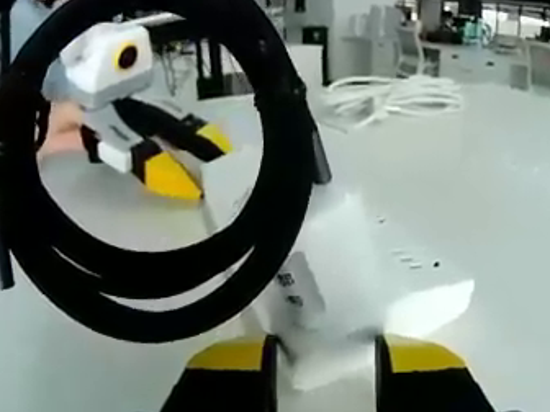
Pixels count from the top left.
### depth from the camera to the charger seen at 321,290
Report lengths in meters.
0.110

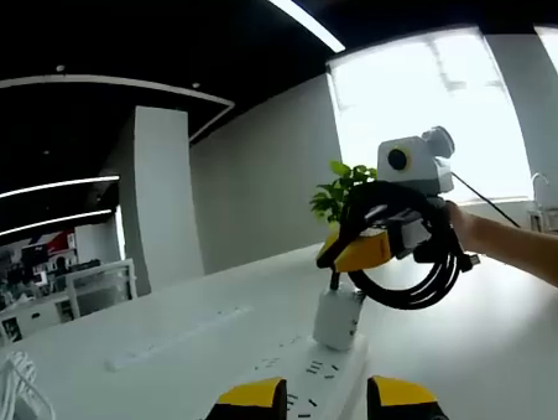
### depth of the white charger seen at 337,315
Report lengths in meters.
0.192

